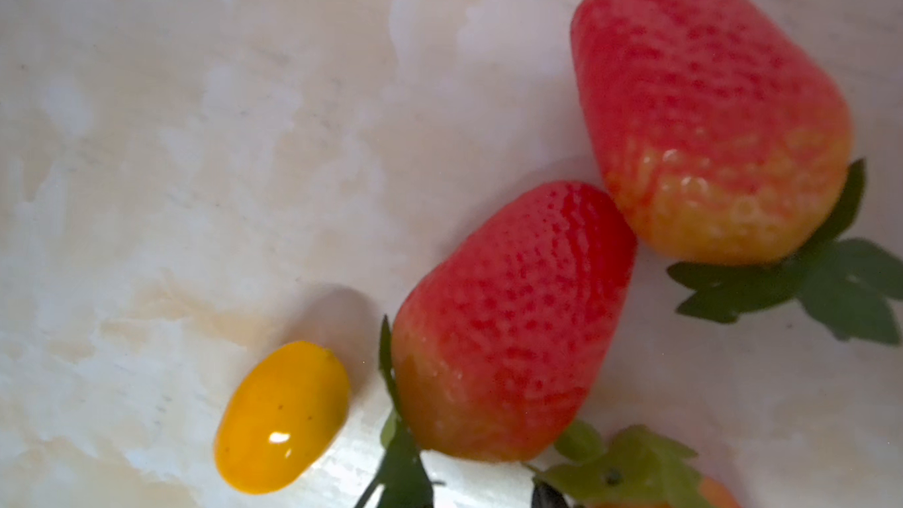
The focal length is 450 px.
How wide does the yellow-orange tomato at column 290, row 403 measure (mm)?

23

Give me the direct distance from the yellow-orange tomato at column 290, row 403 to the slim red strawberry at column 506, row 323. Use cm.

5.2

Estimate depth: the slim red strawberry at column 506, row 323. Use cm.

8.5

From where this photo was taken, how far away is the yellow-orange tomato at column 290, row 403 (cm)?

9.8

